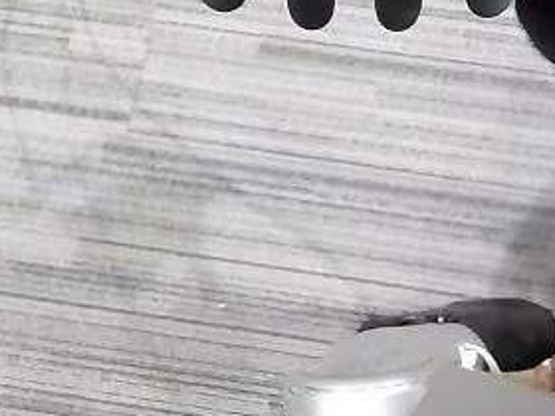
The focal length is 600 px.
<question>Give me the depth of the spot at pixel (x=441, y=290).
(1) 57 cm
(2) 113 cm</question>
<answer>1</answer>
<question>how far is the spot at pixel (x=377, y=177) from the spot at pixel (x=262, y=58) in real life
(1) 18 cm
(2) 30 cm</question>
<answer>1</answer>
<question>How far is the spot at pixel (x=419, y=236) from me, looking through this camera?
(1) 36 cm
(2) 58 cm</question>
<answer>2</answer>
<question>What's the range from the camera to the spot at pixel (x=153, y=189)?
(1) 38 cm
(2) 64 cm</question>
<answer>2</answer>
<question>how far away is the spot at pixel (x=419, y=236) from the spot at pixel (x=441, y=290)
(1) 6 cm
(2) 3 cm</question>
<answer>1</answer>
